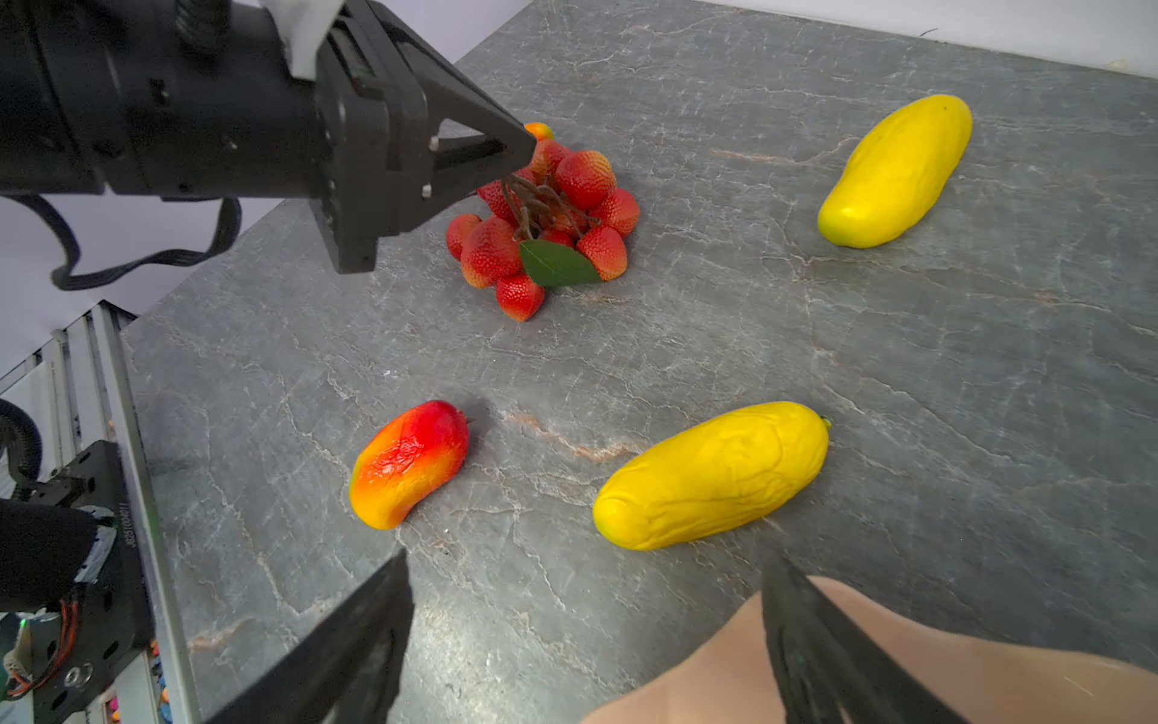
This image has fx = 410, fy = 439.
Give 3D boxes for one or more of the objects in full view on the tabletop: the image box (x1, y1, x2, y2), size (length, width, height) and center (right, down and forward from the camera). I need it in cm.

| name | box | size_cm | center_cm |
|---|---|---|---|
| red and yellow mango | [350, 400, 469, 530] | [7.8, 3.7, 4.5] | [-10.0, 6.2, 25.8] |

